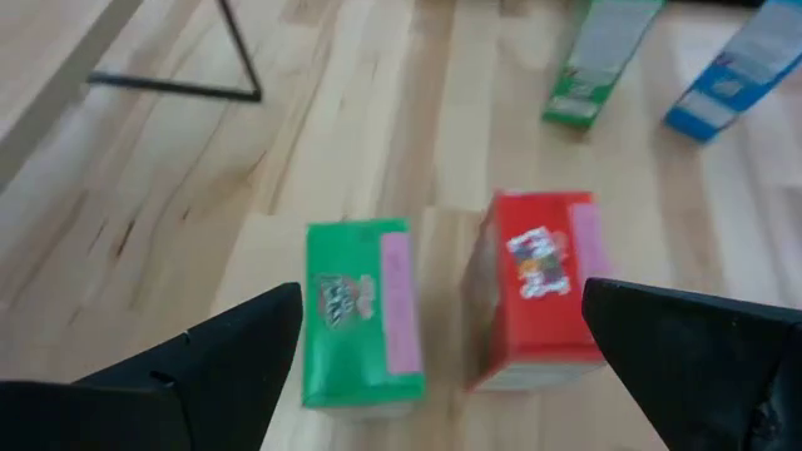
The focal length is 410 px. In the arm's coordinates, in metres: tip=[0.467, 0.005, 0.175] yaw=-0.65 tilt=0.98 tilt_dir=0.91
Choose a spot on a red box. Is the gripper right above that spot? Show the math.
Red box: at (539, 252)
Spot straight below the gripper: (420, 427)
Offset right in the picture ≈ 0.045 m
Offset up in the picture ≈ 0.040 m
Picture right, in the arm's axes = (cos(yaw), sin(yaw)) = (cos(-0.65), sin(-0.65)) = (0.796, -0.605)
Picture up, in the arm's axes = (-sin(yaw), cos(yaw)) = (0.605, 0.796)
Move = offset right × picture right + offset up × picture up = 0.045 × (0.796, -0.605) + 0.040 × (0.605, 0.796) = (0.060, 0.005) m
Goal = tip + move = (0.467, 0.005) + (0.060, 0.005) = (0.527, 0.010) m
Length of the move = √(0.060² + 0.005²) = 0.060 m
Lined up (within 0.02 m)? 0.060 ≥ 0.02, so no
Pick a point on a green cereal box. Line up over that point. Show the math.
Green cereal box: at (364, 365)
Spot straight below the gripper: (420, 427)
Offset right in the picture ≈ -0.024 m
Offset up in the picture ≈ -0.003 m
Picture right, in the arm's axes = (cos(yaw), sin(yaw)) = (cos(-0.65), sin(-0.65)) = (0.796, -0.605)
Picture up, in the arm's axes = (-sin(yaw), cos(yaw)) = (0.605, 0.796)
Move = offset right × picture right + offset up × picture up = -0.024 × (0.796, -0.605) + (-0.003) × (0.605, 0.796) = (-0.021, 0.012) m
Goal = tip + move = (0.467, 0.005) + (-0.021, 0.012) = (0.446, 0.017) m
Length of the move = √((-0.021)² + 0.012²) = 0.024 m
Lined up to begin with (within 0.02 m)? 0.024 ≥ 0.02, so no
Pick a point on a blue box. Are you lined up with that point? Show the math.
Blue box: at (758, 57)
Spot straight below the gripper: (420, 427)
Offset right in the picture ≈ 0.242 m
Offset up in the picture ≈ 0.219 m
Picture right, in the arm's axes = (cos(yaw), sin(yaw)) = (cos(-0.65), sin(-0.65)) = (0.796, -0.605)
Picture up, in the arm's axes = (-sin(yaw), cos(yaw)) = (0.605, 0.796)
Move = offset right × picture right + offset up × picture up = 0.242 × (0.796, -0.605) + 0.219 × (0.605, 0.796) = (0.325, 0.028) m
Goal = tip + move = (0.467, 0.005) + (0.325, 0.028) = (0.792, 0.033) m
Length of the move = √(0.325² + 0.028²) = 0.326 m
Lined up (within 0.02 m)? 0.326 ≥ 0.02, so no
